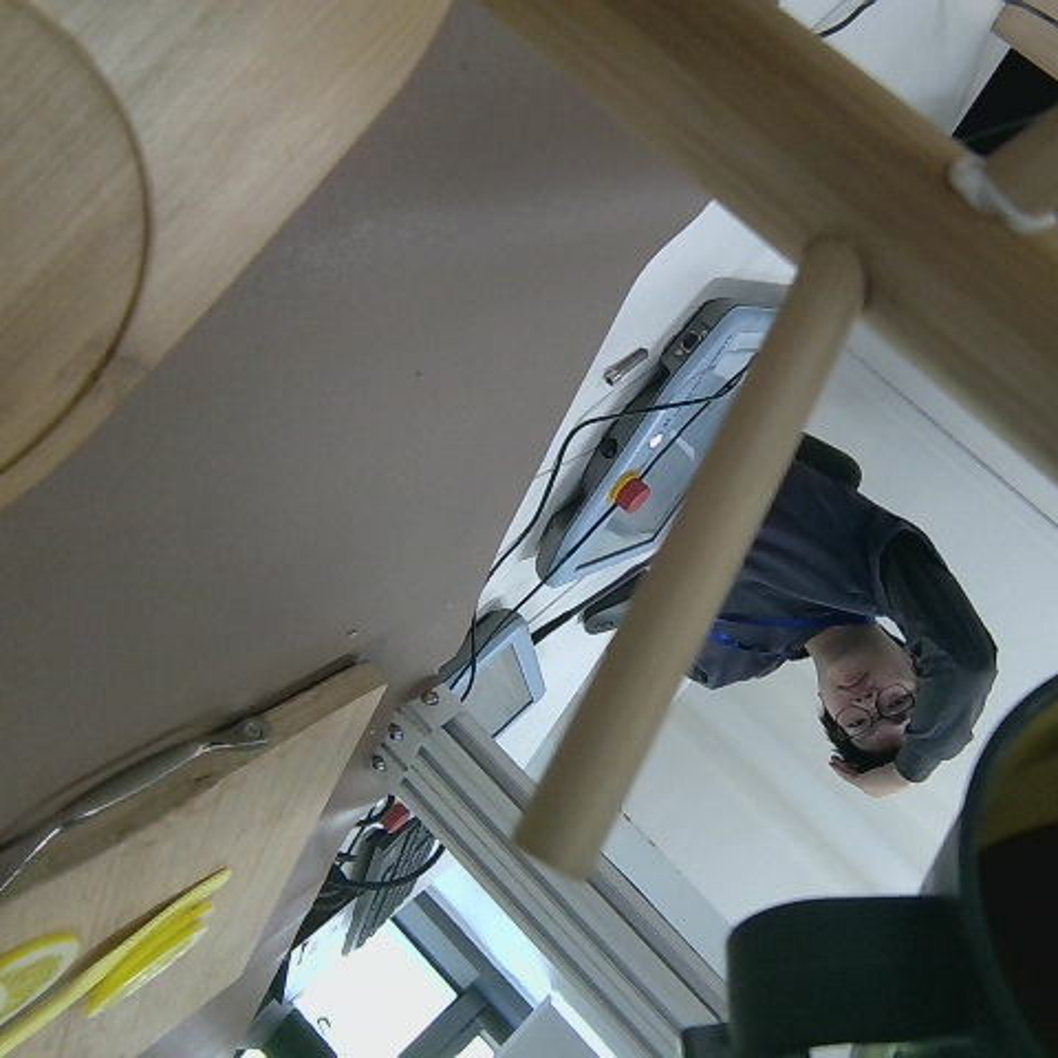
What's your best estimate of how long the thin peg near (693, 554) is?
approx. 7.9 cm
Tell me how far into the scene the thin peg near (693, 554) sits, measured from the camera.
approx. 11.7 cm
